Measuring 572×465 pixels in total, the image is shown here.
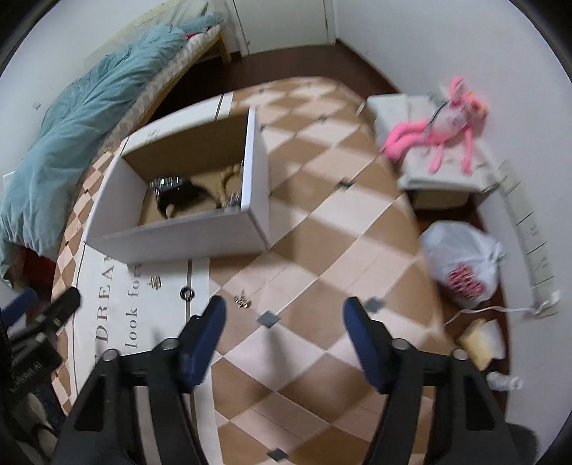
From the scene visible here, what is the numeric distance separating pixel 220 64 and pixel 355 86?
1.415 m

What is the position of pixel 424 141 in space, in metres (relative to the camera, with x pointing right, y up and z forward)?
(0.429, 0.313, 0.521)

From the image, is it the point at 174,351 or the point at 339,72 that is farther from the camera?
the point at 339,72

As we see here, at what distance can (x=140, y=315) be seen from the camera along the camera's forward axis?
7.33 inches

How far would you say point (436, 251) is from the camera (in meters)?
0.495

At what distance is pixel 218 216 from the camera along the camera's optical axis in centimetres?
13.4

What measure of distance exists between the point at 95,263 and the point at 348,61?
1925 mm

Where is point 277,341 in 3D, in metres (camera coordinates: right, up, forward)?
(-0.005, -0.077, 0.161)

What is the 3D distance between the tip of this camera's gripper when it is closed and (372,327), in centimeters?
5.8

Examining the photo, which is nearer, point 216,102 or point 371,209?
point 371,209

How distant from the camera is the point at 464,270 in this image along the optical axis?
0.399 metres

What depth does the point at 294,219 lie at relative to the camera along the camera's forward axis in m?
0.203

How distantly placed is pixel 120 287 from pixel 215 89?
5.258 feet

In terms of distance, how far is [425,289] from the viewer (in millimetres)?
151

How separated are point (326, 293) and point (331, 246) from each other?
0.131 ft

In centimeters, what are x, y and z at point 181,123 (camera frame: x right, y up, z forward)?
(-18.2, 21.2, 31.8)

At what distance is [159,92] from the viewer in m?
0.592

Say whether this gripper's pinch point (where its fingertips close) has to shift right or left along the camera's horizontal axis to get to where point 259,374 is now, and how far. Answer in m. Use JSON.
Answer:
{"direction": "left", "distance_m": 0.021}

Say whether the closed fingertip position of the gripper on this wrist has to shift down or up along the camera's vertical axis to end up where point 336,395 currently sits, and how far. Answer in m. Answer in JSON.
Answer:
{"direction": "down", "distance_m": 0.077}

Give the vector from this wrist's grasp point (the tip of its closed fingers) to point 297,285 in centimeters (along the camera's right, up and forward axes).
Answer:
(1.0, 0.2, 4.8)

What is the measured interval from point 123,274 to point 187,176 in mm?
145

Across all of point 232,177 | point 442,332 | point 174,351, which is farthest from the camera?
point 232,177

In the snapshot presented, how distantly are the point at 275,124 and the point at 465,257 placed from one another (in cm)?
53.2

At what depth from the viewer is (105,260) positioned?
22.4 cm

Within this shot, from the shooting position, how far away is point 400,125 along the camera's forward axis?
0.536 meters

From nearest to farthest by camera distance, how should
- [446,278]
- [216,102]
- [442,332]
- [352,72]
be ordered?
1. [442,332]
2. [216,102]
3. [446,278]
4. [352,72]

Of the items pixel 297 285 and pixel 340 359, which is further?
pixel 297 285
